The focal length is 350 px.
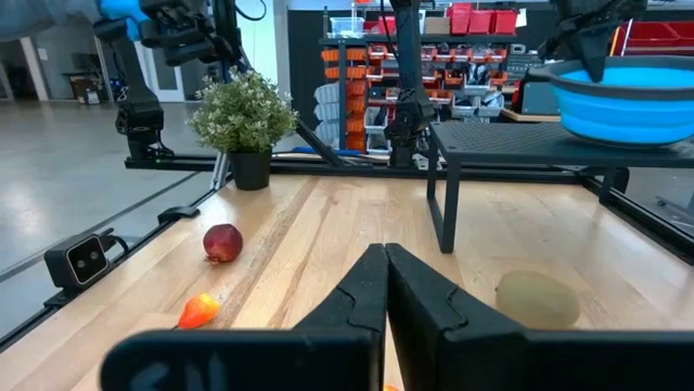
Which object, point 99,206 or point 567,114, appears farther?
point 99,206

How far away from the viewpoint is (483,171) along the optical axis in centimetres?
75.4

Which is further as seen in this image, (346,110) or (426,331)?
(346,110)

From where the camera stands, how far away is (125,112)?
2.451ft

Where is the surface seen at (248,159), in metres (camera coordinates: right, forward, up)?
(-0.183, 0.642, 0.069)

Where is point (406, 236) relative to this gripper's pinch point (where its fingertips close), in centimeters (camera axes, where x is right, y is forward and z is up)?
(7.2, 39.6, -3.8)

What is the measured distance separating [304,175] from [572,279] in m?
0.53

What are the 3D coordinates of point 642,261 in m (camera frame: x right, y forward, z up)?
(0.372, 0.439, -0.081)

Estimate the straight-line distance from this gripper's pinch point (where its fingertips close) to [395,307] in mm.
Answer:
24

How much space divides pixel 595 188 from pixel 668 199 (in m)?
3.02

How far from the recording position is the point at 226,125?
1.899 ft

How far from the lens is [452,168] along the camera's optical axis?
0.41m

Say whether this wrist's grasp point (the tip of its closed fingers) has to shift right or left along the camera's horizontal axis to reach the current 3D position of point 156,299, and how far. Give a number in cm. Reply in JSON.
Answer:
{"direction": "left", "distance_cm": 21.5}

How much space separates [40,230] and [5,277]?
0.64 m

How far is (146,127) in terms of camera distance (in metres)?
0.79

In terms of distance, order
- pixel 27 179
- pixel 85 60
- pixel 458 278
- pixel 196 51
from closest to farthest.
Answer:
pixel 458 278, pixel 196 51, pixel 27 179, pixel 85 60

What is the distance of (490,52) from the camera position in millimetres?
2197

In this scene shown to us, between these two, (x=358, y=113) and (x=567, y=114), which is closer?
(x=567, y=114)

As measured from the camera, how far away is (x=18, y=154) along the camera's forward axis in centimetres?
407.3

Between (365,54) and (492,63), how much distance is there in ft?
2.95

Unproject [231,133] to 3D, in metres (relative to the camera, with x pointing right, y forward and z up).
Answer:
(-0.195, 0.583, 0.106)

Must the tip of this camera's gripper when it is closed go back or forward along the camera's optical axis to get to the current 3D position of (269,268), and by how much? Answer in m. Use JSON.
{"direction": "forward", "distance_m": 0.317}

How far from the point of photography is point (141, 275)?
41.1cm

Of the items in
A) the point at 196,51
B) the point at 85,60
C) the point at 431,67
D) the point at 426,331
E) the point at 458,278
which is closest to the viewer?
the point at 426,331

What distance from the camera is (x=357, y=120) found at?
2.85 m

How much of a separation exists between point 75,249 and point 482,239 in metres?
0.50

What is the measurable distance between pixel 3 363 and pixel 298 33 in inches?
174.79
